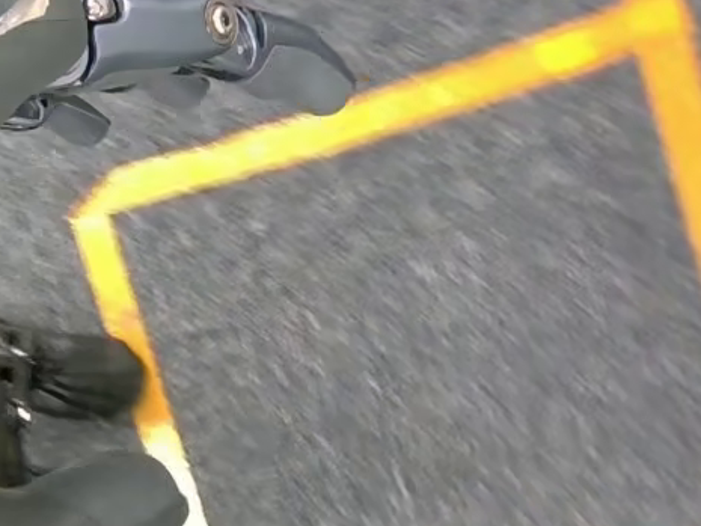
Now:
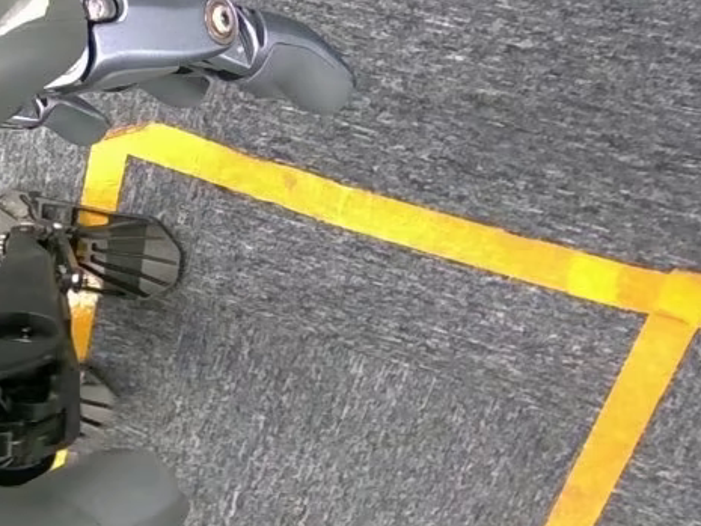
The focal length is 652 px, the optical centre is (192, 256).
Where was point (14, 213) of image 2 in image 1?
out of view
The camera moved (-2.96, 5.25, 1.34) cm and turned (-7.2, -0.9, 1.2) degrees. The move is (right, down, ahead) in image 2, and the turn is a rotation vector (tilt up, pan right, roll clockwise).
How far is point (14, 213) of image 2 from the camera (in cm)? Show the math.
Same point in image 1: out of view, so can't triangulate
Depth ~ 59.8 cm
